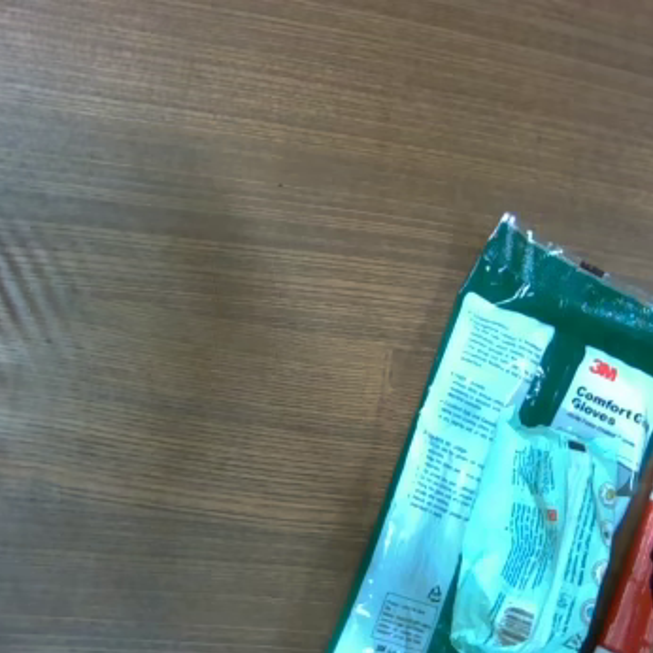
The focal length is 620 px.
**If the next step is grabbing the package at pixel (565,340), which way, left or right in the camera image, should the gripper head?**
right

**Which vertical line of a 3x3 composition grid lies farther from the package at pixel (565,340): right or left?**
left

